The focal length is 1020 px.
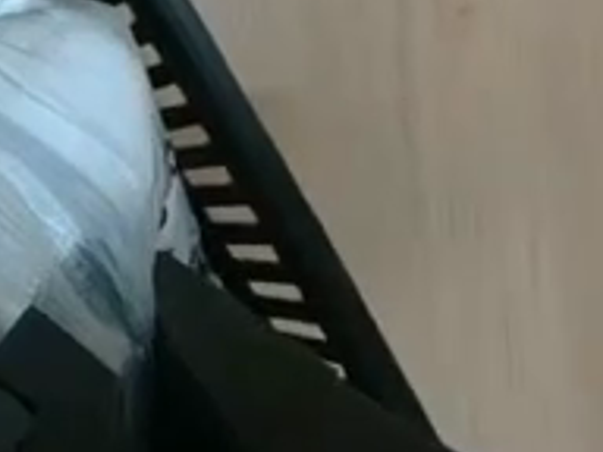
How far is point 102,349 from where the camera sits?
0.262 feet

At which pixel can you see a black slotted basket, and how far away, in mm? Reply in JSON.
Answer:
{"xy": [262, 227], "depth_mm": 156}

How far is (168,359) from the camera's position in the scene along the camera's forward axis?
0.276 feet

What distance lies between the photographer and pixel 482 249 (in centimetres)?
22.5

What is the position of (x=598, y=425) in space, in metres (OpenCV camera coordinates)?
(0.059, 0.041, 0.240)

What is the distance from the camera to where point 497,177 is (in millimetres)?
224

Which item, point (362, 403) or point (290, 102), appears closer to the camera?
point (362, 403)

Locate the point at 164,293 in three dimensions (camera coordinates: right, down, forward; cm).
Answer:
(-1.3, 0.6, 9.4)

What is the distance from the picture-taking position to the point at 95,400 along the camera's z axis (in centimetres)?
7.1

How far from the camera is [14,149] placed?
10.7 centimetres

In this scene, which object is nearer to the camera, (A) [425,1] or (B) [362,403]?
(B) [362,403]

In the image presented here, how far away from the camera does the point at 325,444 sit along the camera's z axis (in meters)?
0.069

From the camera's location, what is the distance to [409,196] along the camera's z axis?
0.712ft

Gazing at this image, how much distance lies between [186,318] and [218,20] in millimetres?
119

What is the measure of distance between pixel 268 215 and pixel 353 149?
0.063m

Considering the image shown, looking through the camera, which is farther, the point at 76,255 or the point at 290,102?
the point at 290,102

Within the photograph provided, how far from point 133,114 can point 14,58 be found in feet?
0.049

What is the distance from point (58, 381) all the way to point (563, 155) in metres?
0.173
